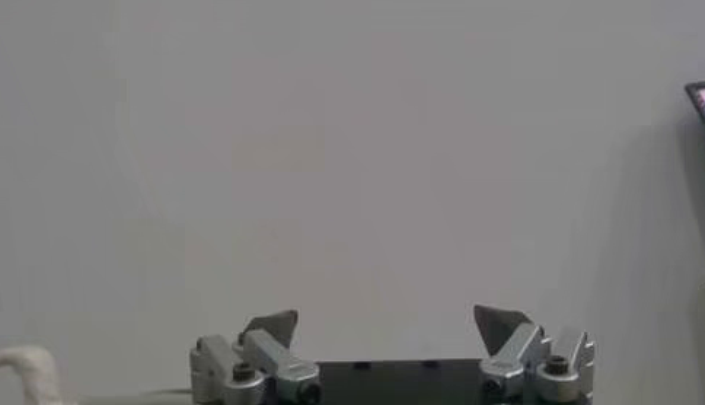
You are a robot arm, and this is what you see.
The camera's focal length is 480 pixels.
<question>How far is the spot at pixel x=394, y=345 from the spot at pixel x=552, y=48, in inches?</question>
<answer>19.5in.</answer>
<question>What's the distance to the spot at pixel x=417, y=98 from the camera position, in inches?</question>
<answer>27.1in.</answer>
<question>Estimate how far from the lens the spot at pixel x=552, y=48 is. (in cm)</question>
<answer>71.4cm.</answer>
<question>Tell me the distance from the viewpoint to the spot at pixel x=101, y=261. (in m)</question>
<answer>0.633m.</answer>
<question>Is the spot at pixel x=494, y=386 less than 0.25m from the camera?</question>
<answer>Yes.</answer>
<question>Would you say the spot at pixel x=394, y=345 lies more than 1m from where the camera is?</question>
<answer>No.</answer>
